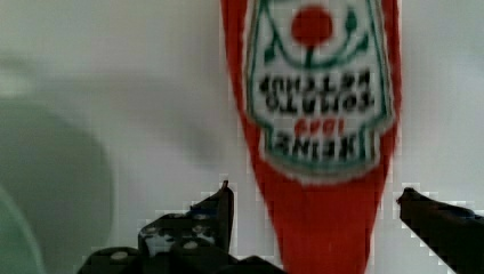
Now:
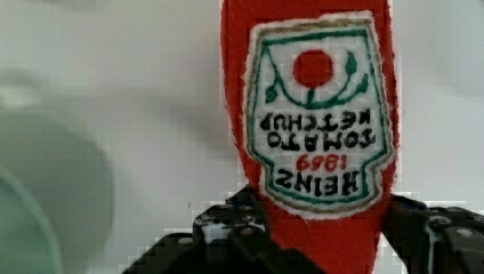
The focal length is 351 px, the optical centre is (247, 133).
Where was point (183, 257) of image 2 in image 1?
on the gripper
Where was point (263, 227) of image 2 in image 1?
on the gripper
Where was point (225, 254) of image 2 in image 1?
on the gripper
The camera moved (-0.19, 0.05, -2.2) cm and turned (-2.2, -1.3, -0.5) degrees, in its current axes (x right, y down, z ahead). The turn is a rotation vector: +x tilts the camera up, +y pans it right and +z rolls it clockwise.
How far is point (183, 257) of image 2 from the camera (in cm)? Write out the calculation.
Match in image 1: it moves with the camera, so can't triangulate
Depth by eye ≈ 9.5 cm
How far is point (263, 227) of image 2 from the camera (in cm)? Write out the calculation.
Match in image 1: it moves with the camera, so can't triangulate
Depth by eye ≈ 11.5 cm
